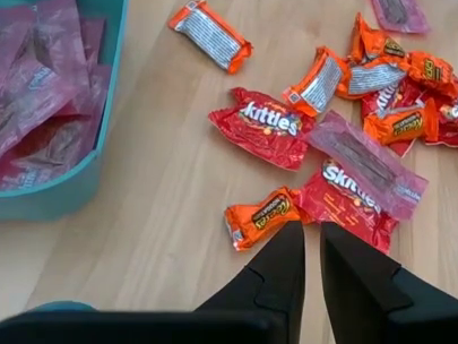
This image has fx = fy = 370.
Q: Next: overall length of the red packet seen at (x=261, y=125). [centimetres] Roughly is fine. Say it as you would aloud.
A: seven centimetres
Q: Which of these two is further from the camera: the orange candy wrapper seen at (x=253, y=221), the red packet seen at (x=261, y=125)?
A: the red packet
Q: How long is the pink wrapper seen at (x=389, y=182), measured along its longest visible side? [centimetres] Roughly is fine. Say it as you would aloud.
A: eleven centimetres
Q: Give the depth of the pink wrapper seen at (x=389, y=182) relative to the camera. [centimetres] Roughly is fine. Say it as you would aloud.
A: thirty-two centimetres
